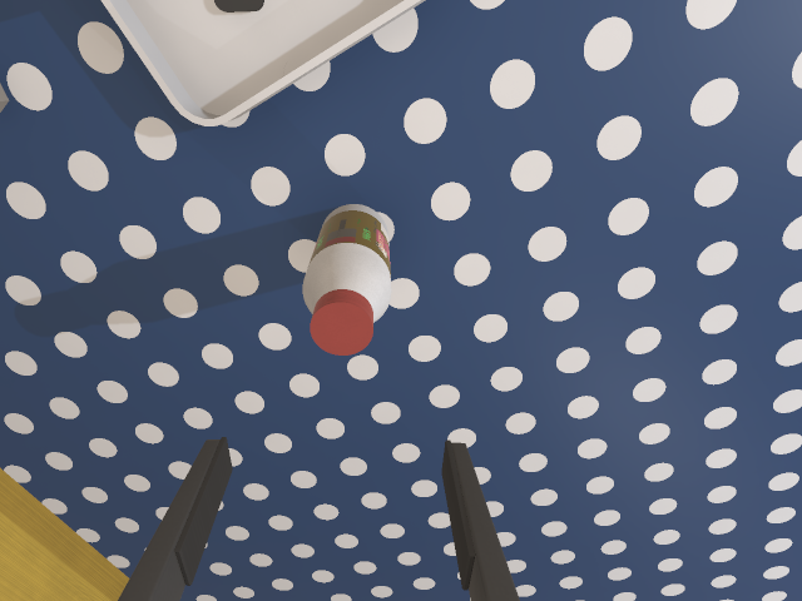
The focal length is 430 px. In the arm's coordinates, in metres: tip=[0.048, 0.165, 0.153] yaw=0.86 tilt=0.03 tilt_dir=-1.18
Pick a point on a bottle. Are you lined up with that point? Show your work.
Bottle: at (348, 279)
Going straight down, the gripper lands at: (349, 330)
Error right in the picture ≈ -0.001 m
Error up in the picture ≈ 0.016 m
Picture right, in the arm's axes = (cos(yaw), sin(yaw)) = (cos(0.86), sin(0.86)) = (0.652, 0.758)
Picture up, in the arm's axes = (-sin(yaw), cos(yaw)) = (-0.758, 0.652)
Move = error right * picture right + error up * picture up = -0.001 * (0.652, 0.758) + 0.016 * (-0.758, 0.652) = (-0.013, 0.010) m
Target = tip + move = (0.048, 0.165) + (-0.013, 0.010) = (0.035, 0.175) m
Distance to move = sqrt((-0.013)^2 + 0.010^2) = 0.016 m
Lined up (within 0.02 m)? 0.016 < 0.02, so yes
